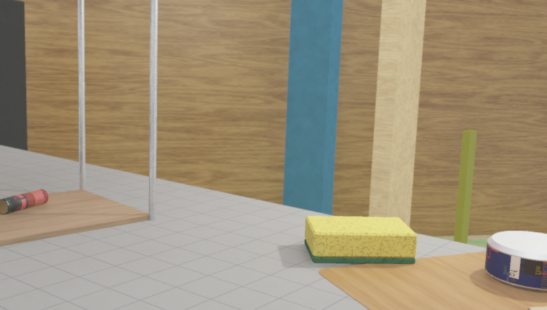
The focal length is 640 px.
the battery at pixel 23,201 depth (from camera): 75.5 centimeters
lens-to-surface at 103,216 distance: 74.7 centimeters
how much farther the surface at 3,190 is than the surface at 402,228: 24.3 centimeters
